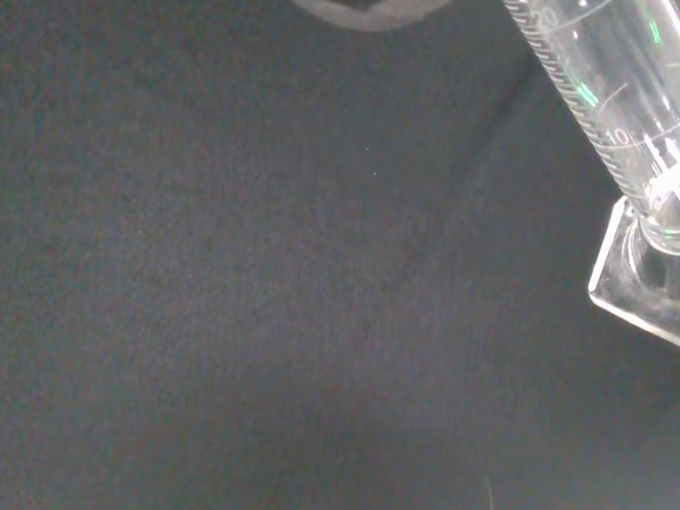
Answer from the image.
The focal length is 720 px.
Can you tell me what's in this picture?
A clear graduated cylinder with a flat-sided base appears at the upper right against a plain dark surface, with part of a pale curved object at the top edge.

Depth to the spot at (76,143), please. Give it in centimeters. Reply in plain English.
Around 28.1 centimetres.

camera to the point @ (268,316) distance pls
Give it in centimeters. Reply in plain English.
About 34.1 centimetres.

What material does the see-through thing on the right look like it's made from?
It looks like clear glass or transparent plastic.

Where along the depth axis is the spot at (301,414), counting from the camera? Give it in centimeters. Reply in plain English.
Its depth is about 37.3 centimetres.

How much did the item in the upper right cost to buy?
The photo gives no way to tell what it cost.

